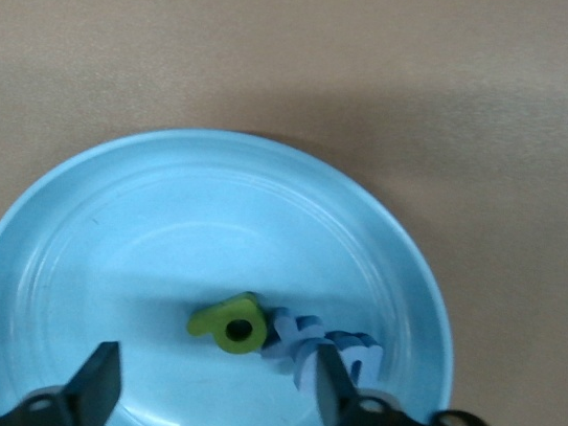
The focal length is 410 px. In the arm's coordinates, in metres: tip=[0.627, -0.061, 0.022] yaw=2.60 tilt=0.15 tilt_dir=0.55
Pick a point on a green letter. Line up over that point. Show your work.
Green letter: at (231, 327)
Going straight down, the gripper lands at: (221, 354)
Error right in the picture ≈ 0.004 m
Error up in the picture ≈ 0.011 m
Picture right, in the arm's axes = (cos(yaw), sin(yaw)) = (cos(2.60), sin(2.60)) = (-0.857, 0.516)
Picture up, in the arm's axes = (-sin(yaw), cos(yaw)) = (-0.516, -0.857)
Move = error right × picture right + error up × picture up = 0.004 × (-0.857, 0.516) + 0.011 × (-0.516, -0.857) = (-0.009, -0.007) m
Goal = tip + move = (0.627, -0.061) + (-0.009, -0.007) = (0.618, -0.068) m
Distance to move = √((-0.009)² + (-0.007)²) = 0.011 m
Lined up already (within 0.02 m)? 0.011 < 0.02, so yes
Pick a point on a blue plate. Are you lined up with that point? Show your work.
Blue plate: at (165, 204)
Going straight down, the gripper lands at: (221, 354)
Error right in the picture ≈ -0.022 m
Error up in the picture ≈ 0.066 m
Picture right, in the arm's axes = (cos(yaw), sin(yaw)) = (cos(2.60), sin(2.60)) = (-0.857, 0.516)
Picture up, in the arm's axes = (-sin(yaw), cos(yaw)) = (-0.516, -0.857)
Move = error right × picture right + error up × picture up = -0.022 × (-0.857, 0.516) + 0.066 × (-0.516, -0.857) = (-0.015, -0.068) m
Goal = tip + move = (0.627, -0.061) + (-0.015, -0.068) = (0.612, -0.129) m
Distance to move = √((-0.015)² + (-0.068)²) = 0.070 m
Lined up (within 0.02 m)? 0.070 ≥ 0.02, so no
